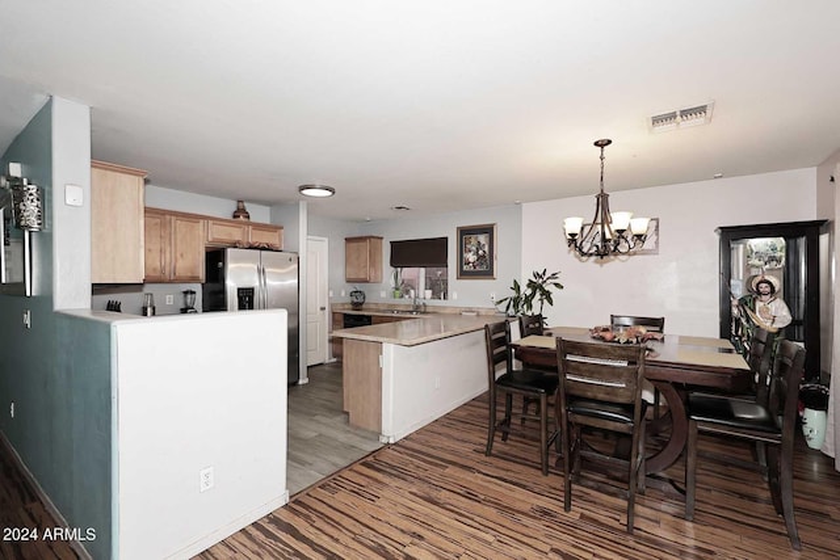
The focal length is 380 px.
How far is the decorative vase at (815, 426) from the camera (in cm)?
313.7
